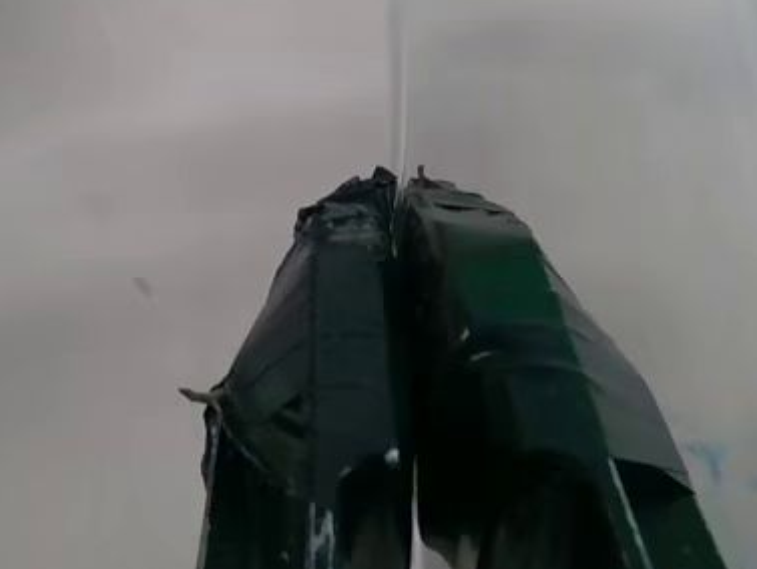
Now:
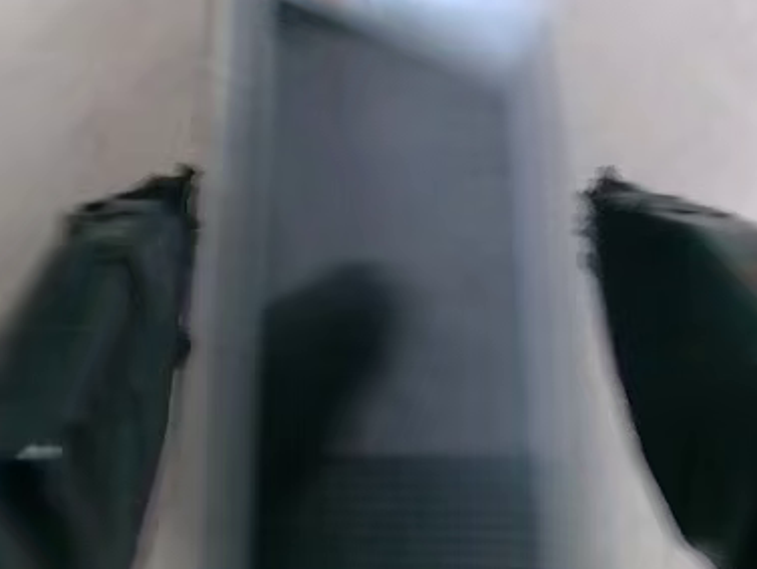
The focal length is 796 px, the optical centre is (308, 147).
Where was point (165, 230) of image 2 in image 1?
on the gripper
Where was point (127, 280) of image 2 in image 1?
on the gripper
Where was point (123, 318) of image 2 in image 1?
on the gripper
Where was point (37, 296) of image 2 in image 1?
on the gripper
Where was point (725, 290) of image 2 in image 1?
on the gripper
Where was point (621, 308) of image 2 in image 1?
on the gripper
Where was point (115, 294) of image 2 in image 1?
on the gripper
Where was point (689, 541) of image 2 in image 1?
on the gripper
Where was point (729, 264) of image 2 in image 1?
on the gripper
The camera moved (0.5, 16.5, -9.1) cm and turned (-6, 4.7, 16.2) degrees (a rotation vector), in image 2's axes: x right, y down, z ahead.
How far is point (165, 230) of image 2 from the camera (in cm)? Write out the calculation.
Match in image 1: it moves with the camera, so can't triangulate
Depth: about 8.3 cm
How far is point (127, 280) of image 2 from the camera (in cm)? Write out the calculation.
Match in image 1: it moves with the camera, so can't triangulate
Depth: about 7.1 cm
